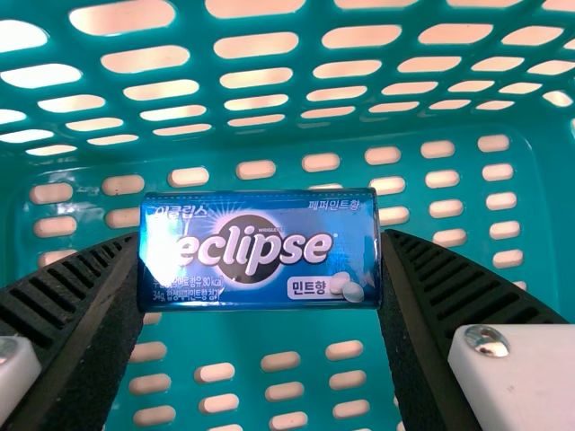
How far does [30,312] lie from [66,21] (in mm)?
70

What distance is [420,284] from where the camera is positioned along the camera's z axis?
0.296ft

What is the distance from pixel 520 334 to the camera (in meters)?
0.066

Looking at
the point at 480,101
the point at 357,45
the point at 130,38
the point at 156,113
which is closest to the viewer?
the point at 130,38

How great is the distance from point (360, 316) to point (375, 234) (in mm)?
111

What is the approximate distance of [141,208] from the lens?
10.8 cm

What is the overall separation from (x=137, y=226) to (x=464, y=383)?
0.171 m

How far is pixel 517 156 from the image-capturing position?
21.5 centimetres

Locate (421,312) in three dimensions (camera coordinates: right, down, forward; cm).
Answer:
(3.1, 2.4, 8.2)

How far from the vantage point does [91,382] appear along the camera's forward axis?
7.4cm

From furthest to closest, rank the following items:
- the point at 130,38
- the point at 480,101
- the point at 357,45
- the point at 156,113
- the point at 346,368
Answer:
the point at 346,368 → the point at 480,101 → the point at 156,113 → the point at 357,45 → the point at 130,38

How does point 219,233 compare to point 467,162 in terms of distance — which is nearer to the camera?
point 219,233

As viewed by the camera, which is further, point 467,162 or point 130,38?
point 467,162

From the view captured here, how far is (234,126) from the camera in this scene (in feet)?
0.535

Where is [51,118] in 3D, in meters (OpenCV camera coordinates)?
(-0.090, -0.035, 0.132)

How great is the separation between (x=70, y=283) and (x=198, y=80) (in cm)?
7.6

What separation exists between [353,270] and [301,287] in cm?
1.7

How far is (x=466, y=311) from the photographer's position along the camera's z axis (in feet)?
0.257

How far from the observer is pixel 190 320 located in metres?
0.192

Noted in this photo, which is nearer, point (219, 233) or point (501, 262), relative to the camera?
point (219, 233)

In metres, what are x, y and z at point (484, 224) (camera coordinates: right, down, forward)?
(0.120, 0.009, 0.213)

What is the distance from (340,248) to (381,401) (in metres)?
0.148

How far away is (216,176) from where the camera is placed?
194 mm
